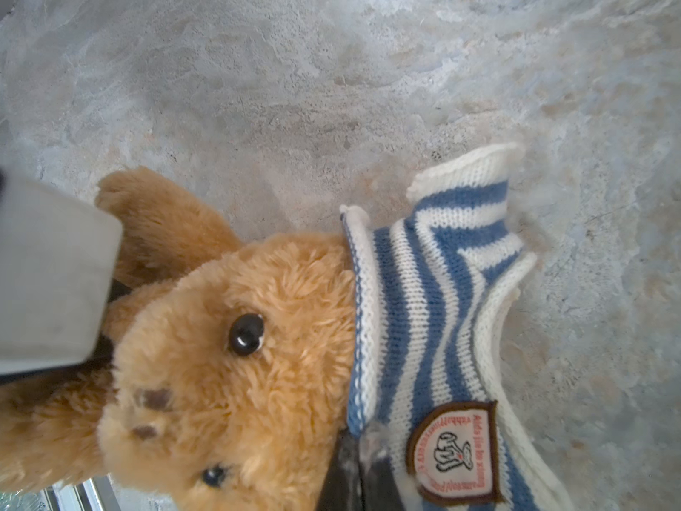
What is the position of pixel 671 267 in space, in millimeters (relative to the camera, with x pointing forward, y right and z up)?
(129, 156, -5)

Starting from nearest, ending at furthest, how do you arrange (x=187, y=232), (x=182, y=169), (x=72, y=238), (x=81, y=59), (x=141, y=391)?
(x=72, y=238), (x=141, y=391), (x=187, y=232), (x=182, y=169), (x=81, y=59)

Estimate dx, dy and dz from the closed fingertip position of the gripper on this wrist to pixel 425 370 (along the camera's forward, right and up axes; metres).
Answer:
(0.014, 0.029, 0.016)

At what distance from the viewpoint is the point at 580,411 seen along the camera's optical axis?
0.13 meters

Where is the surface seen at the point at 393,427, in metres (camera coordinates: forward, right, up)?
(0.096, 0.019, -0.056)

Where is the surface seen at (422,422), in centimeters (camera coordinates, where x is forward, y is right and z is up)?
(9.9, 3.0, -5.6)

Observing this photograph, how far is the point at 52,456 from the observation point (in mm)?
106

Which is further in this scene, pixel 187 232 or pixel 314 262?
pixel 187 232

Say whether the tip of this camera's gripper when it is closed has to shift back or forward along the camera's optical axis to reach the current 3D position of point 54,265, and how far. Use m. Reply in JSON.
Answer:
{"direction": "back", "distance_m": 0.038}

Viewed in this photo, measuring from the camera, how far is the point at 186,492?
0.282 ft

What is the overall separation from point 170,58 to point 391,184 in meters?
0.24

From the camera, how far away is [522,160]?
0.16 metres

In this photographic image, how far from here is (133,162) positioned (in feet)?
0.87

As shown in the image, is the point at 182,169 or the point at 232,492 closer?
the point at 232,492

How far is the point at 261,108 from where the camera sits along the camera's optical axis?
0.749 feet

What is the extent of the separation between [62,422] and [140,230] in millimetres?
81

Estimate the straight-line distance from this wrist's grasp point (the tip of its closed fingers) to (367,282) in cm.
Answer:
4.8

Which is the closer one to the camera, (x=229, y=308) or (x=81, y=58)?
(x=229, y=308)

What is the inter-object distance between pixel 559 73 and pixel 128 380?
0.24m

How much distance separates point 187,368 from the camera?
87 millimetres

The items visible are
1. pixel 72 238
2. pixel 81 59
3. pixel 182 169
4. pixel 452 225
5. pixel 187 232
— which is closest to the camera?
pixel 72 238

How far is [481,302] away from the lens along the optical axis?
12.3 centimetres

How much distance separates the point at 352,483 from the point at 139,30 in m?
0.39

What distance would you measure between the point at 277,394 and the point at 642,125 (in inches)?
8.17

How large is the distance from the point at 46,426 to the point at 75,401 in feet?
0.04

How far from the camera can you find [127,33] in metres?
0.30

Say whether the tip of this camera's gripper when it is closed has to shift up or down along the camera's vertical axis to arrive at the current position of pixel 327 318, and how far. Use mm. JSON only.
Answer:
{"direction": "up", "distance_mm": 37}
